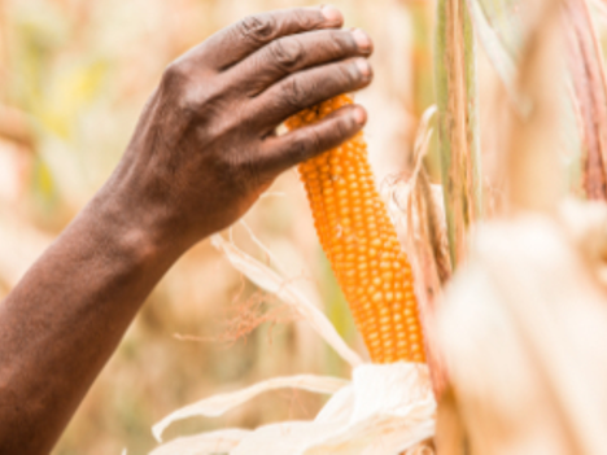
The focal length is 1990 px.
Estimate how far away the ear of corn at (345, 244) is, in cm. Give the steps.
Edges: (314, 105), (404, 360)
True span: about 14.9 cm
Apparent span = sqrt((404 - 314)^2 + (360 - 105)^2) = 270 px
Depth = focal length * true span / apparent span = 1990 * 14.9 / 270 = 109.8 cm
